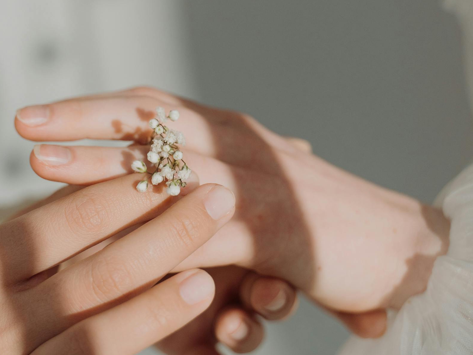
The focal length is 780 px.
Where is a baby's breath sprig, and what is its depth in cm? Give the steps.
Pixel: (164, 155)
Opposite edges: (164, 108), (167, 193)
Size in pixels = √((167 - 164)² + (193 - 108)²) = 85 px
True size ≈ 3.6 cm
Distance = focal length · true size / size in pixels = 780 · 3.6 / 85 = 33.0 cm
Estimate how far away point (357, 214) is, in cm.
40.1
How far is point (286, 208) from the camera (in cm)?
38.9
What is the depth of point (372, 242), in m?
0.394
